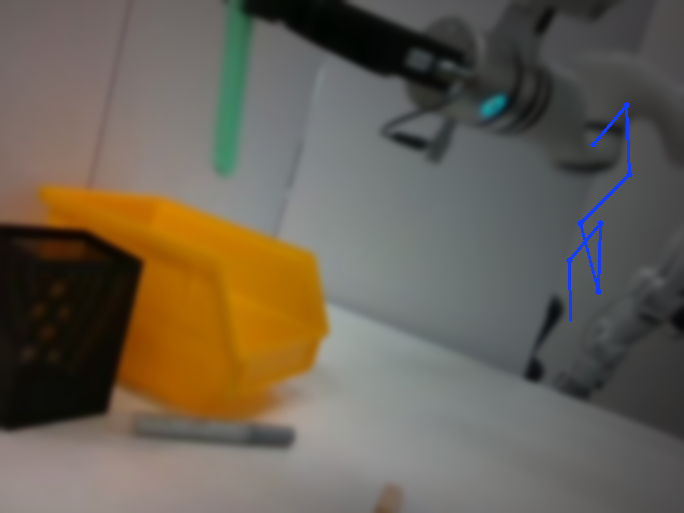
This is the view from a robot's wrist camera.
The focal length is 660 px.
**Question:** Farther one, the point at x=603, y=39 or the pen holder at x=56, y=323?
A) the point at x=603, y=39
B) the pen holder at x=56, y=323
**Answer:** A) the point at x=603, y=39

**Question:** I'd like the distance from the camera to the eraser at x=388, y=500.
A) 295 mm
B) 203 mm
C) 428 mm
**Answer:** C) 428 mm

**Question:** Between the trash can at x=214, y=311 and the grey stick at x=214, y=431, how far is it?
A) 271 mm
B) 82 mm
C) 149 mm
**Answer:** B) 82 mm

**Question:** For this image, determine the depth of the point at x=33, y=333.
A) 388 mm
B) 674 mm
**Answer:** A) 388 mm

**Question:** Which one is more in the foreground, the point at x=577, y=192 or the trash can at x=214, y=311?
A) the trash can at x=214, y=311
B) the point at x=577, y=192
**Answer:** A) the trash can at x=214, y=311

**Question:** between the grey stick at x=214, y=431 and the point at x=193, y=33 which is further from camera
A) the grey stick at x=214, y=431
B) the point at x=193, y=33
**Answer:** B) the point at x=193, y=33

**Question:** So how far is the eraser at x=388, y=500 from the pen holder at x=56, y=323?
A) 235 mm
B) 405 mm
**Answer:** A) 235 mm

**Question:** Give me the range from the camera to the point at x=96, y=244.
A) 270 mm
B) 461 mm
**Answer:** B) 461 mm

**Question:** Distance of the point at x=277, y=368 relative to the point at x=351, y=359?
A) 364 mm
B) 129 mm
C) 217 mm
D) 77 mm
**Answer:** C) 217 mm

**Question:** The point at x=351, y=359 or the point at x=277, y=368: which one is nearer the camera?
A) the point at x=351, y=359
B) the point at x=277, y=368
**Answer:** B) the point at x=277, y=368

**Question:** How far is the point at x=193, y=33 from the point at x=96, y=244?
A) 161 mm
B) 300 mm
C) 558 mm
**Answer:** B) 300 mm

